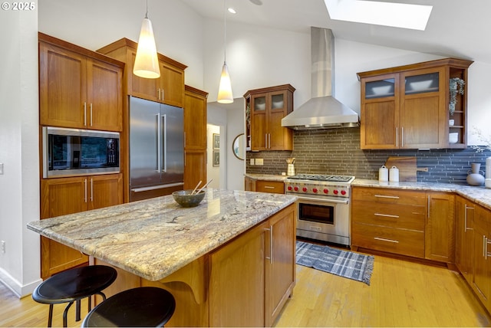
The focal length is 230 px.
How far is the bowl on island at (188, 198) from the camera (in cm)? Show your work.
Endpoints: (172, 195), (205, 195)
Real size ≈ 22.4 cm
Apparent size = 205 - 172 = 33 px
Depth = focal length * real size / apparent size = 230 * 22.4 / 33 = 156.1 cm
